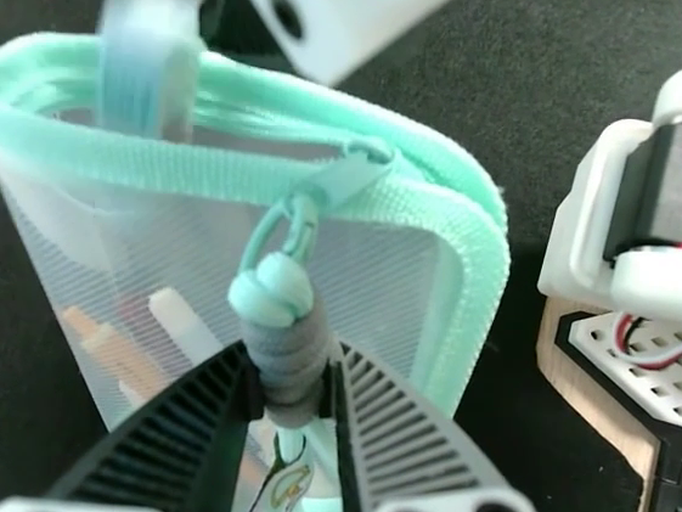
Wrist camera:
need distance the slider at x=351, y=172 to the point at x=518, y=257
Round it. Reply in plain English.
The slider at x=351, y=172 and the point at x=518, y=257 sit about 6 inches from each other.
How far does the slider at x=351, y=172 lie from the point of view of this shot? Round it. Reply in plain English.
As far as I can tell, the slider at x=351, y=172 is 5 inches from the camera.
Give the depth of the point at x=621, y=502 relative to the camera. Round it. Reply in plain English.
The z-distance from the camera to the point at x=621, y=502 is 9 inches.
